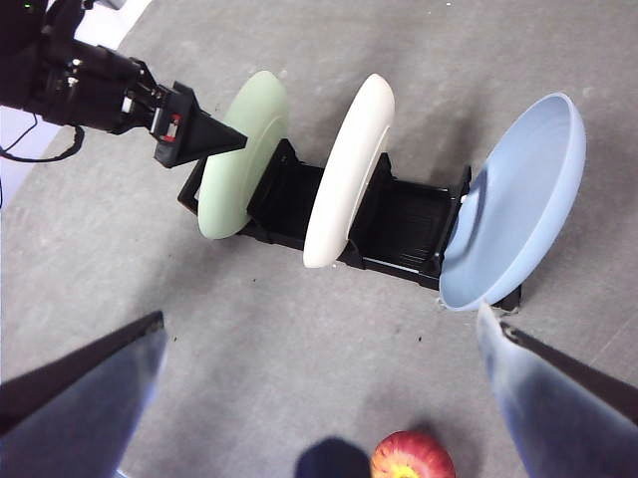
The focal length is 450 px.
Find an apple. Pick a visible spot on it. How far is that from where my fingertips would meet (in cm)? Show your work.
Where the fingertips would meet: pixel (326, 324), depth ≈ 13.4 cm
Apple: pixel (414, 455), depth ≈ 35.8 cm
Forward = object depth − fingertip depth = 35.8 − 13.4 = 22.4 cm
Right of the fingertips ≈ 6.9 cm
Down from the fingertips ≈ 14.7 cm
Distance = √(forward² + right² + down²) = √(22.4² + 6.9² + 14.7²) = 27.7 cm
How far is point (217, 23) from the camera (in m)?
0.83
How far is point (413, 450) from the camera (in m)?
0.36
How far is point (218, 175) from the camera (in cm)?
43.2
